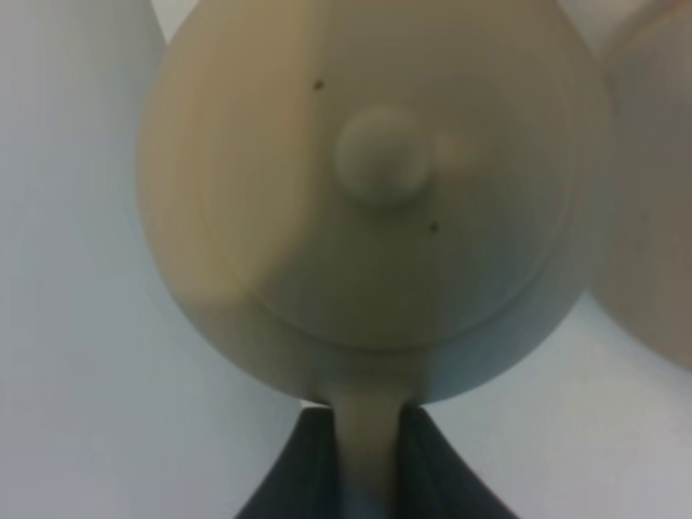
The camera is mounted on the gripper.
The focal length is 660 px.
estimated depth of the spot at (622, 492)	9.5 in
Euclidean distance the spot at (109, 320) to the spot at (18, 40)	5.4 in
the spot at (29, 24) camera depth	11.7 in
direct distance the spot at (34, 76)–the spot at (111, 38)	1.6 in
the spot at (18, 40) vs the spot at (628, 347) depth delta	3.4 in
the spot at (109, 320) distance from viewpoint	13.2 in
